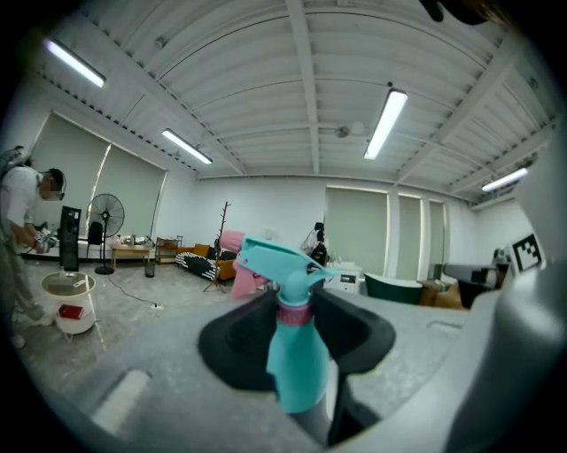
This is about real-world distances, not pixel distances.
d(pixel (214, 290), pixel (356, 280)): 256 cm.
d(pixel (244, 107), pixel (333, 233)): 286 cm.
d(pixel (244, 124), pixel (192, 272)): 324 cm.
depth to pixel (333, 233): 295 cm.
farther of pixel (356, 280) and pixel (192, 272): Pixel (192, 272).
